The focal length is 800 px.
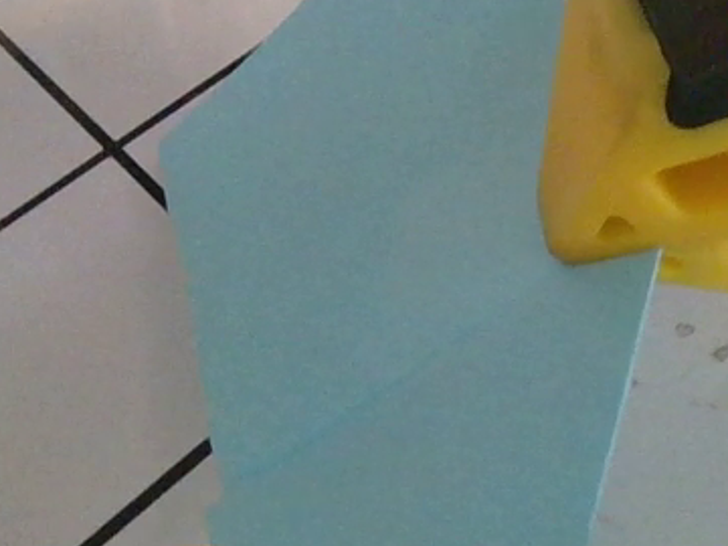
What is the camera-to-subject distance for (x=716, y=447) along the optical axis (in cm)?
16.1

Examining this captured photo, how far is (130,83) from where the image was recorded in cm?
26.2

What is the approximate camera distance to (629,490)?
16.0cm

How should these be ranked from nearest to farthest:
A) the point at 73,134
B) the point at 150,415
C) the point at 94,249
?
the point at 150,415
the point at 94,249
the point at 73,134

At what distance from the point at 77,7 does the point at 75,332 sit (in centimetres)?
13.6

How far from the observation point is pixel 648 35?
0.08 m

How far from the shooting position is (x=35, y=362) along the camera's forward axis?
0.683 feet

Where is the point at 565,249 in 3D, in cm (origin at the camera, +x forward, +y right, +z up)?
(10.4, 2.7, 0.3)

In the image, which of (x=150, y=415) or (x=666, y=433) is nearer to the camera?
(x=666, y=433)

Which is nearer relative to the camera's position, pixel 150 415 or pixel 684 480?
pixel 684 480

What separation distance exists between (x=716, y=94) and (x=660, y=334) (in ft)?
0.38

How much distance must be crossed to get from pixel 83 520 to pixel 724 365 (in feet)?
0.48

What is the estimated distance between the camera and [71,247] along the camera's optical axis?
228 millimetres

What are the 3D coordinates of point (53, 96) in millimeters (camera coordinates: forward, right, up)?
(266, -98, 56)

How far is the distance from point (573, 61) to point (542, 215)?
2.2cm

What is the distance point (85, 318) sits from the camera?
213mm

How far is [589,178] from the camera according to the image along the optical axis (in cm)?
9.1

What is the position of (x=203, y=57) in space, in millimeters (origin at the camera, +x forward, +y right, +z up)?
(263, -50, 68)

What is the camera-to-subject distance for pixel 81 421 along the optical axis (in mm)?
196

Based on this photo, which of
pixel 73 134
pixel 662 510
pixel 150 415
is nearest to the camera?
pixel 662 510

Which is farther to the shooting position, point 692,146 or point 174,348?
point 174,348

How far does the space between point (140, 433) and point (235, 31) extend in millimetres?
139

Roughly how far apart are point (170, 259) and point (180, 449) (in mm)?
55
